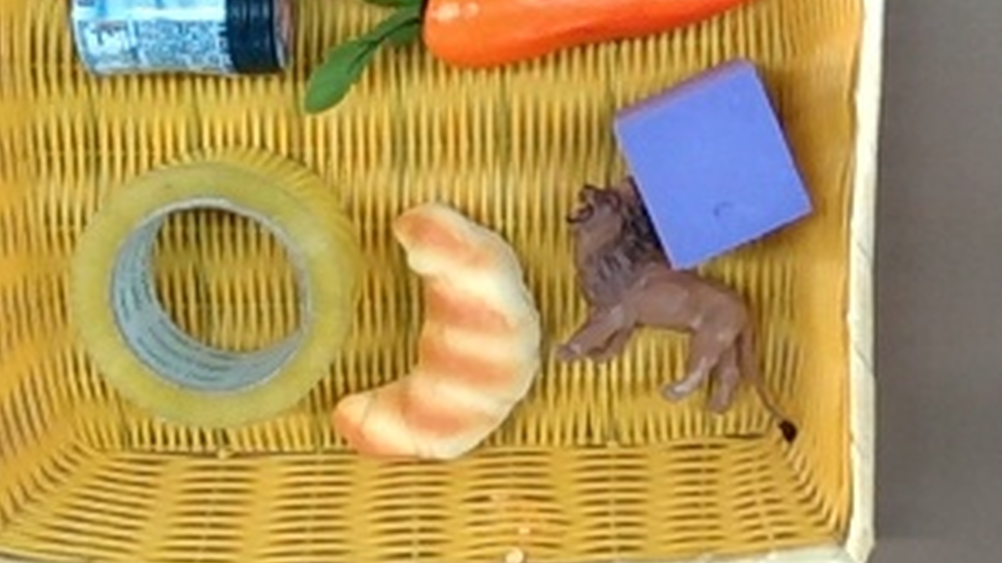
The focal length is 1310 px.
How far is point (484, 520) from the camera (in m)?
0.562
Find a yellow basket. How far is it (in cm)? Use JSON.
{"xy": [612, 483], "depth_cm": 57.3}
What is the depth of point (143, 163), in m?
0.568
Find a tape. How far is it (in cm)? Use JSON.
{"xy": [193, 382], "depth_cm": 54.4}
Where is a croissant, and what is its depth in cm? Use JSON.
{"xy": [477, 359], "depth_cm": 54.6}
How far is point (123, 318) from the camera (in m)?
0.534
